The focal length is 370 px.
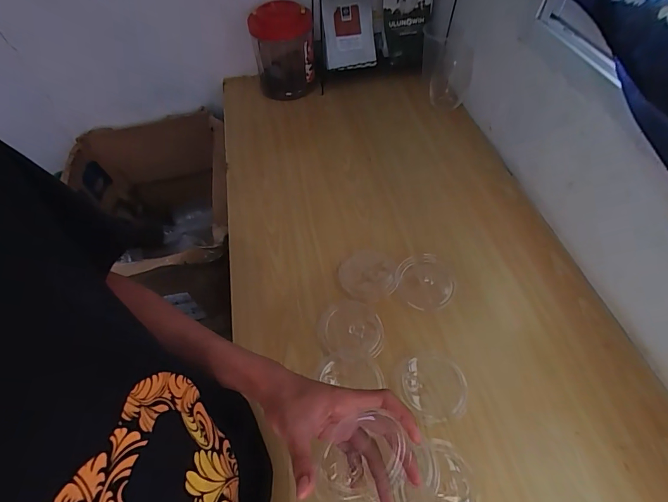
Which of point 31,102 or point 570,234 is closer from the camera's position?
point 570,234

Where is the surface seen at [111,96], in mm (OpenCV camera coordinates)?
(-545, -378, 883)

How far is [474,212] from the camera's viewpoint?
68.6 cm

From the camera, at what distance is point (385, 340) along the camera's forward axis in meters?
0.540

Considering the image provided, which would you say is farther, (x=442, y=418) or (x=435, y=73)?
(x=435, y=73)

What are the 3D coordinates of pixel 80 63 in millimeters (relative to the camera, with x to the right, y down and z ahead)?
(-574, -424, 809)

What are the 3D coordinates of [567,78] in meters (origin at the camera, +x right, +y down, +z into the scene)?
(0.357, -0.266, 0.575)

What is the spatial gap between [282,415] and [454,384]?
25.4 centimetres

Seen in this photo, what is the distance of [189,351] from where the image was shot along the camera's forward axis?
38.5 centimetres

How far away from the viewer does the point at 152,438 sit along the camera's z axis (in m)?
0.266

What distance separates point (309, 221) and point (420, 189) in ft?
0.736

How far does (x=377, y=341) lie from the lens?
0.538 meters

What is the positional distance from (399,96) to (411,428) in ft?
2.428

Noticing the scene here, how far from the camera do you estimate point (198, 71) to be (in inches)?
35.37

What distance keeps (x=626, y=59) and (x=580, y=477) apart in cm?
47.2

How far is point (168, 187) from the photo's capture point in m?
1.105

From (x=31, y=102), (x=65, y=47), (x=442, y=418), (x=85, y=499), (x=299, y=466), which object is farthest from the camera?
(x=31, y=102)

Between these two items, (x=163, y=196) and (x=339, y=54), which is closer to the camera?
(x=339, y=54)

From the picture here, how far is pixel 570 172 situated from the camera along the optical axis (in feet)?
1.886

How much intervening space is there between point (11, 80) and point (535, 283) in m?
1.152

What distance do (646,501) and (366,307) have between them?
14.66 inches

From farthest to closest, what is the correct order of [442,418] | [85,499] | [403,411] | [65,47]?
[65,47]
[442,418]
[403,411]
[85,499]

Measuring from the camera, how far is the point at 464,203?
703mm
